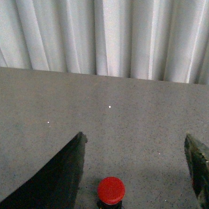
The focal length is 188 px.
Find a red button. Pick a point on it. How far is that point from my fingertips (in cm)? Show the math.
Where the fingertips would meet: pixel (132, 138), depth ≈ 10.2 cm
Red button: pixel (110, 190), depth ≈ 25.4 cm
Forward = object depth - fingertip depth = 25.4 - 10.2 = 15.2 cm
Right of the fingertips ≈ -1.7 cm
Down from the fingertips ≈ 10.4 cm
Straight-line distance = √(forward² + right² + down²) = √(15.2² + (-1.7)² + 10.4²) = 18.5 cm
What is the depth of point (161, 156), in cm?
39.2
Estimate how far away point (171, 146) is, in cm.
41.5
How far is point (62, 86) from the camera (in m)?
0.669
